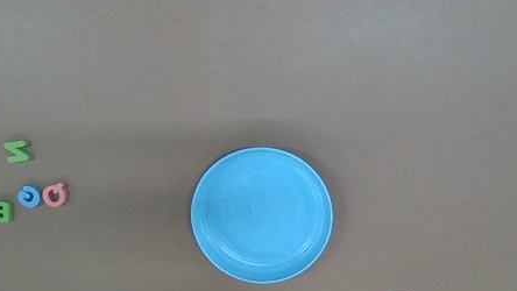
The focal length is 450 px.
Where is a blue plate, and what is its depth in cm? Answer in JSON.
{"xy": [262, 210], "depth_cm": 64.7}
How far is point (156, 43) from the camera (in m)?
0.62
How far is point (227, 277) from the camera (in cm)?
66.9
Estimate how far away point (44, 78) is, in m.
0.63
